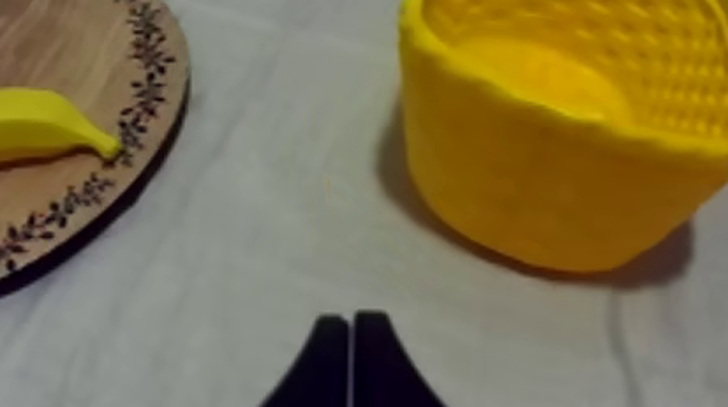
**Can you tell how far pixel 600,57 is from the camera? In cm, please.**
The camera is 44.5 cm from pixel 600,57.

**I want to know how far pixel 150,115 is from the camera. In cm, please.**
Approximately 35.1 cm.

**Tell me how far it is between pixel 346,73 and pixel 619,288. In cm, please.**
20.8 cm

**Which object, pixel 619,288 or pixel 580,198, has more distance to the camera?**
Pixel 619,288, I'd say.

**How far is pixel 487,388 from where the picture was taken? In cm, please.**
Its depth is about 29.2 cm.

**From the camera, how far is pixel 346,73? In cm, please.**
It's about 42.0 cm away.

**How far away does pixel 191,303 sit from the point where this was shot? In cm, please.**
About 29.8 cm from the camera.

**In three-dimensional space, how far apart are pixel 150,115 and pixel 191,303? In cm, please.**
11.2 cm or so.

